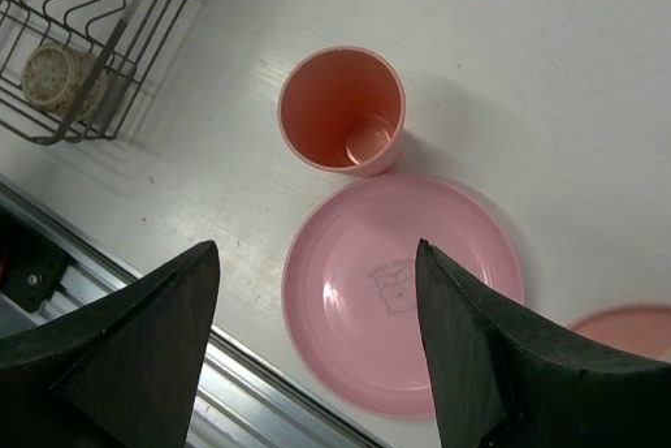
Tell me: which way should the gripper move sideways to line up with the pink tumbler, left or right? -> right
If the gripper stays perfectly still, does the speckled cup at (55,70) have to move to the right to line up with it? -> Yes.
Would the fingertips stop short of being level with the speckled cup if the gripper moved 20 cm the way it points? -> Yes.
